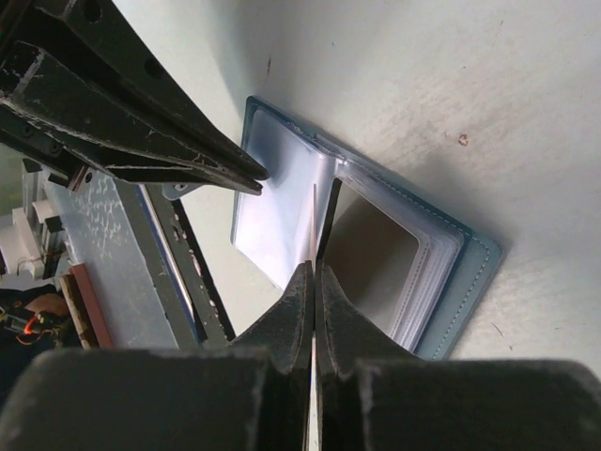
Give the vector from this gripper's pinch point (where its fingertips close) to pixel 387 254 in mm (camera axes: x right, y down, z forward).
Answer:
(34, -4, 30)

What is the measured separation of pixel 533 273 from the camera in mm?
137

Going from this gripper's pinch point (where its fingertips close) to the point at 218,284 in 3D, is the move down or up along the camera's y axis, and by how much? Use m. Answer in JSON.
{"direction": "down", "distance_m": 0.031}

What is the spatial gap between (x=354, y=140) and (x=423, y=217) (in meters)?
0.049

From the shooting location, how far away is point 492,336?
15.5 centimetres

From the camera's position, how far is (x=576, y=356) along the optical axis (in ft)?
0.436

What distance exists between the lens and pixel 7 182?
1.886m

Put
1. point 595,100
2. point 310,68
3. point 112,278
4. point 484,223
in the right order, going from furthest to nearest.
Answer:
point 112,278, point 310,68, point 484,223, point 595,100

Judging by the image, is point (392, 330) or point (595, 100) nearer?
point (595, 100)

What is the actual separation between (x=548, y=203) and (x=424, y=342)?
7.8 cm

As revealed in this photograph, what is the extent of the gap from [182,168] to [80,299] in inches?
22.84

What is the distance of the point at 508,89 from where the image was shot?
0.128m

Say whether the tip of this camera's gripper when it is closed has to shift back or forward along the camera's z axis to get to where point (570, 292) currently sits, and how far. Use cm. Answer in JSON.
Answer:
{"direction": "back", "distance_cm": 2.0}

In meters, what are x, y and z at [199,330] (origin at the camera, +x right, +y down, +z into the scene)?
(-0.094, 0.098, 0.382)

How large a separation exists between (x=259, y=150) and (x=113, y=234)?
0.368m

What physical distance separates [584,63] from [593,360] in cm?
9.4

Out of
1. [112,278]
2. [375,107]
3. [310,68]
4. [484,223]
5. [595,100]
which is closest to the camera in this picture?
[595,100]

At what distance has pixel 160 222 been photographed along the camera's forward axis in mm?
393

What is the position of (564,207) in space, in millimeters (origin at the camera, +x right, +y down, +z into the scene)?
(84, -6, 124)

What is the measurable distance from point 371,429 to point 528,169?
126 millimetres

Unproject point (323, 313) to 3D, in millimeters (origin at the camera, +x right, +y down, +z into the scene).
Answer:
(6, 21, 96)

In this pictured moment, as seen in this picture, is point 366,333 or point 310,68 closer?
point 366,333

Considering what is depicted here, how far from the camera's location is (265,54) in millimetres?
214

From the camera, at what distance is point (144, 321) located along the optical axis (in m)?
0.519

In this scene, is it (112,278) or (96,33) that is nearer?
(96,33)

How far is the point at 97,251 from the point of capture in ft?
2.008

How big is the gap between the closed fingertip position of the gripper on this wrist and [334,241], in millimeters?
56
